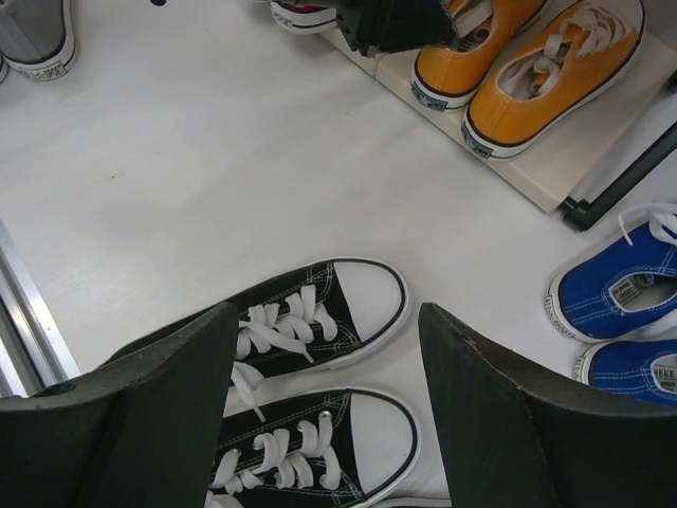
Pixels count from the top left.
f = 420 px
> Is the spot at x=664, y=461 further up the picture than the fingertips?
no
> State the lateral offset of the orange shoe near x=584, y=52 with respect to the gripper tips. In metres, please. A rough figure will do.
0.22 to the right
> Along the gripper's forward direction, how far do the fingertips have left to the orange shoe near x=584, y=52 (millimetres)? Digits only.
284
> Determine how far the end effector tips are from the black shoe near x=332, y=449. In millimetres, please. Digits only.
177
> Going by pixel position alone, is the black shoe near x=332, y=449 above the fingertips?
no
